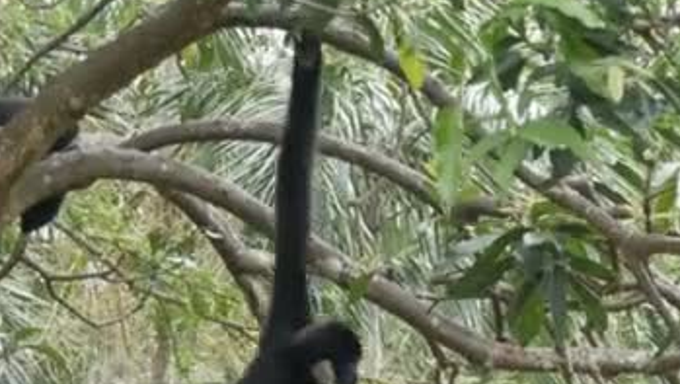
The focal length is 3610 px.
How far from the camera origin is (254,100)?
48.5ft

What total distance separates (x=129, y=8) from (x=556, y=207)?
5.05 meters

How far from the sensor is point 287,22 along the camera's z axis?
6.57 m

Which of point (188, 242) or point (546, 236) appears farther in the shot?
point (188, 242)

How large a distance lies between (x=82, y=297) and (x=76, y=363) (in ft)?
1.87

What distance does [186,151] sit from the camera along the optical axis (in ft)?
50.2

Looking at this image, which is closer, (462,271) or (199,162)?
(462,271)

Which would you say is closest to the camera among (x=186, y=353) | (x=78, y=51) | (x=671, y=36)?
(x=671, y=36)

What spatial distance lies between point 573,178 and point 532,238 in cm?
90

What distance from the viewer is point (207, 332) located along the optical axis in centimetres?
1666

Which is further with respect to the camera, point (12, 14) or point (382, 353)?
point (382, 353)

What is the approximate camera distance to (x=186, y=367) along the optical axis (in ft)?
47.5

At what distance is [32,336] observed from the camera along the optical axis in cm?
1104

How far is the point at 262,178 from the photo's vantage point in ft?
47.3

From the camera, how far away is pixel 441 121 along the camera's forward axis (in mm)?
4746

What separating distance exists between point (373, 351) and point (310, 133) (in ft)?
21.4

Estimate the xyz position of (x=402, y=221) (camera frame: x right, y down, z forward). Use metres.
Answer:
(0.19, 0.09, 11.08)

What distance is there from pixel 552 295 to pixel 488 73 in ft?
5.12

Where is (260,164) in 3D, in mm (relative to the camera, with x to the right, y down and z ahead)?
(-322, -110, 14590)

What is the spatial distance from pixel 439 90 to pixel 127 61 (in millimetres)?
730

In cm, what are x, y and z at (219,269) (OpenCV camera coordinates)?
(-51, 33, 1533)

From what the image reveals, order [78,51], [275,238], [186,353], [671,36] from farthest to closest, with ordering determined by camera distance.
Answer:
[186,353]
[78,51]
[275,238]
[671,36]

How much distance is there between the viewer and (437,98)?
661 centimetres
